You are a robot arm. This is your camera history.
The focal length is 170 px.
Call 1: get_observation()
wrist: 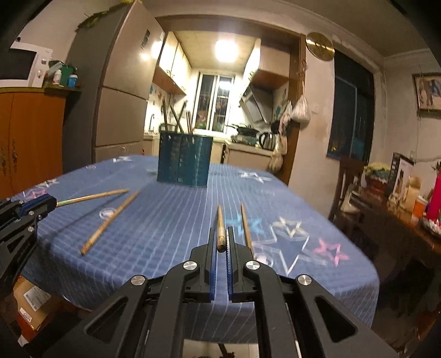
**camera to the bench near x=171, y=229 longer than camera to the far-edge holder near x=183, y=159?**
No

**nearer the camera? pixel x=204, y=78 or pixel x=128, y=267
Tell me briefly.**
Looks like pixel x=128, y=267.

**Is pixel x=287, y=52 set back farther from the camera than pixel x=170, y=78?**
No

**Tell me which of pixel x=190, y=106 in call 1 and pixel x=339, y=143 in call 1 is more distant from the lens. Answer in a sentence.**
Pixel x=190, y=106 in call 1 is further.

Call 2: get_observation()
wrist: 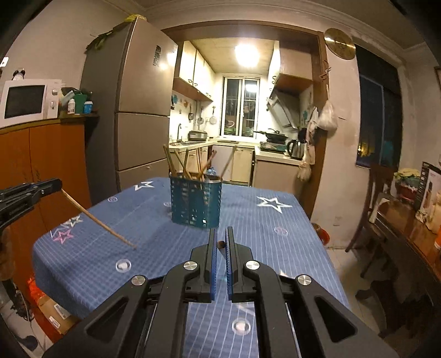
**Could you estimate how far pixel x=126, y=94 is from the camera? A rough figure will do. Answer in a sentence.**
Pixel x=126, y=94 sits about 0.8 m away.

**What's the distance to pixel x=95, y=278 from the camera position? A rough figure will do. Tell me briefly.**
Maybe 0.2 m.

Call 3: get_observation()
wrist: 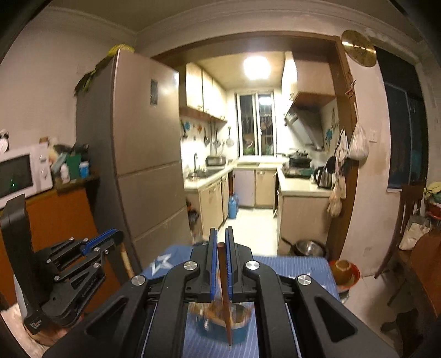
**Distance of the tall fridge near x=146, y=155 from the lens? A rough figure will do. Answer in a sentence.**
I'd say 0.9 m.

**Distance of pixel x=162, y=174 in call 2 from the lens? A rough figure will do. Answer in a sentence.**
The depth is 1.3 m.

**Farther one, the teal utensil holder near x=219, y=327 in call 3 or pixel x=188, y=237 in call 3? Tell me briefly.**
pixel x=188, y=237 in call 3

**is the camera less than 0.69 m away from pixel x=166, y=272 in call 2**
Yes

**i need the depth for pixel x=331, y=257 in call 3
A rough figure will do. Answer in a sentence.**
That's 1.2 m.

